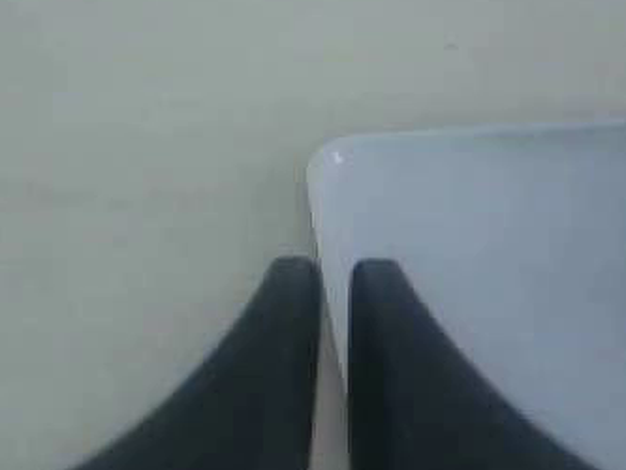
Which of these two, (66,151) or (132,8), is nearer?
(66,151)

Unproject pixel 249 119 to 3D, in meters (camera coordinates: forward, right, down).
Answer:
(0.468, -0.033, -0.059)

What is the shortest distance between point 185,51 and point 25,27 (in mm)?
97

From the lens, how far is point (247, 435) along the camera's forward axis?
76mm

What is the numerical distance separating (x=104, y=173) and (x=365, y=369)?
0.36m

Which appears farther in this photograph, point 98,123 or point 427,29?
point 427,29

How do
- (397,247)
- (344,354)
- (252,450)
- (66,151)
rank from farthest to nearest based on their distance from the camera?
(66,151), (397,247), (344,354), (252,450)

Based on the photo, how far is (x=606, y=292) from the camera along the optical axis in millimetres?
377

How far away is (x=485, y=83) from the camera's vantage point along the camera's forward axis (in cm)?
49.8

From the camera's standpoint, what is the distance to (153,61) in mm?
509

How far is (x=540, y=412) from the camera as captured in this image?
33.3cm

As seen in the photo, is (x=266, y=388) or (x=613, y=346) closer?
(x=266, y=388)

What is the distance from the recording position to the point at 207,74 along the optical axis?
0.50m

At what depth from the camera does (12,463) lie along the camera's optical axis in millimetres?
319

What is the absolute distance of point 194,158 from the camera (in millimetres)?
444

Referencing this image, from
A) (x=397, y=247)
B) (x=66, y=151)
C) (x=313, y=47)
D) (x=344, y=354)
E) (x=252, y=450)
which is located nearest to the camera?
(x=252, y=450)

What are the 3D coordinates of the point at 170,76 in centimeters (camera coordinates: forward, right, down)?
(49.7, -7.8, -8.6)

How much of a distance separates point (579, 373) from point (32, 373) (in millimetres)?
198

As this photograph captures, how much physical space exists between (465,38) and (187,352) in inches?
10.86

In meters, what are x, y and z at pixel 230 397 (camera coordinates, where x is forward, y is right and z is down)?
(0.083, -0.007, 0.014)

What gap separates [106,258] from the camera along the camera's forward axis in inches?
15.41

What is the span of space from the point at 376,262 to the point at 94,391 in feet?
0.38

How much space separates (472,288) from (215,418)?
0.31 m
